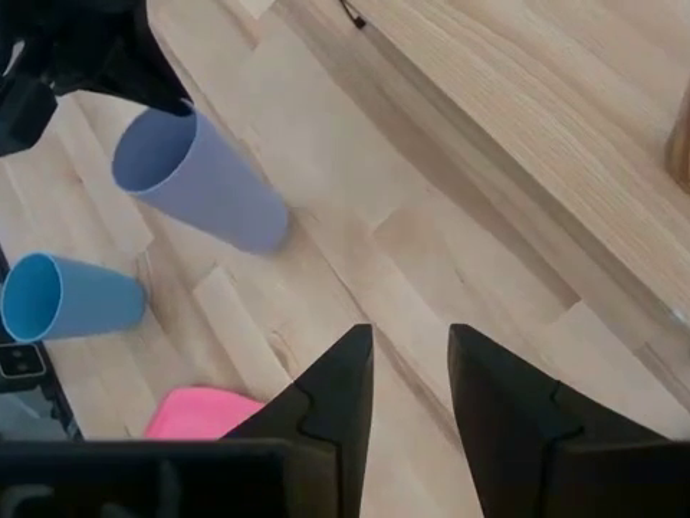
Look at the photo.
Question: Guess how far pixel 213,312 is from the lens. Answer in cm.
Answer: Its depth is about 46.5 cm.

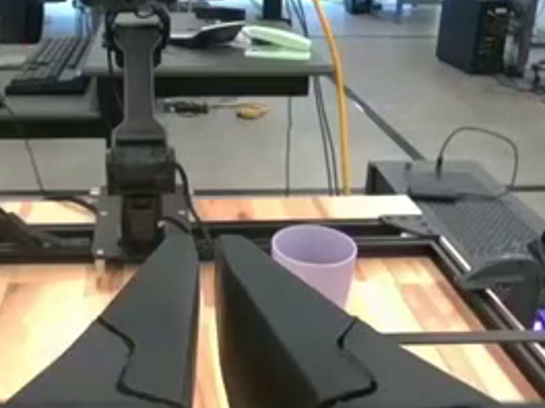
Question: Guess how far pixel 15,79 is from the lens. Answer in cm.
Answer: Its depth is about 124.4 cm.

